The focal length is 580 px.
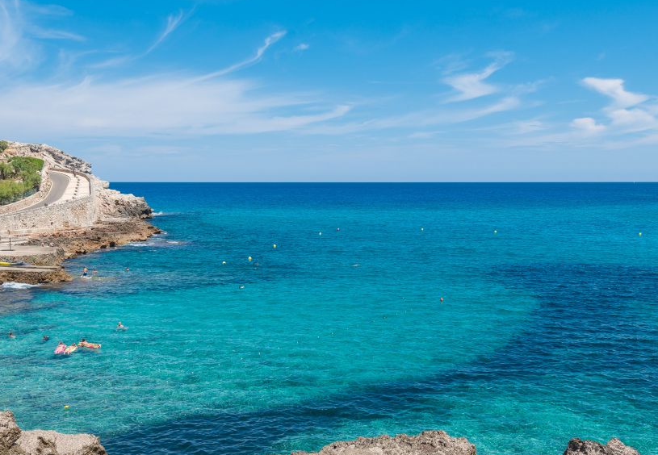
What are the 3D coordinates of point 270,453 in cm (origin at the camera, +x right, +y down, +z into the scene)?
(-226, 865, 2187)

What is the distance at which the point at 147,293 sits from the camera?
48430 millimetres

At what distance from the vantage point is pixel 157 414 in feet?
81.4

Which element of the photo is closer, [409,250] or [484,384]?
[484,384]

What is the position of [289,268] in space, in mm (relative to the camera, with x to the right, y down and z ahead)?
(-4357, 4508, 62999)

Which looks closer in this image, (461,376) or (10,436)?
(10,436)

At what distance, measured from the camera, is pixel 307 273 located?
5995 centimetres

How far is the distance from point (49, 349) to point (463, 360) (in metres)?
23.7

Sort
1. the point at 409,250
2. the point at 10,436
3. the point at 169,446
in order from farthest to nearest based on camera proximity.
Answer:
the point at 409,250
the point at 169,446
the point at 10,436

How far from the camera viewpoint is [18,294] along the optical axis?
152 feet

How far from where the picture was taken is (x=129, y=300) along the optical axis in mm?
45554

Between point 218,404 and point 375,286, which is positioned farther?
point 375,286

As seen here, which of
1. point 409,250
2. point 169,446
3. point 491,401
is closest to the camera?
point 169,446

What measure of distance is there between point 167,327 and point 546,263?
45.3m

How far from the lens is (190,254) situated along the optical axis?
7140 cm

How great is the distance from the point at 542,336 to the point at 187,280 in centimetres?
3213

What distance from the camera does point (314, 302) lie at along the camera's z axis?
152 ft

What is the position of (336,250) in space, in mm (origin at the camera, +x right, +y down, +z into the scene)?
(905, 3221, 78927)

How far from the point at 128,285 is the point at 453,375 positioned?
32106 millimetres

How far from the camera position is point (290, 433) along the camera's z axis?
23362mm

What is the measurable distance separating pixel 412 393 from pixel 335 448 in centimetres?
1056

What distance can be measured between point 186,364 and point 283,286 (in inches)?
870

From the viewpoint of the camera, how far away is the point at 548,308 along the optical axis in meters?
44.6
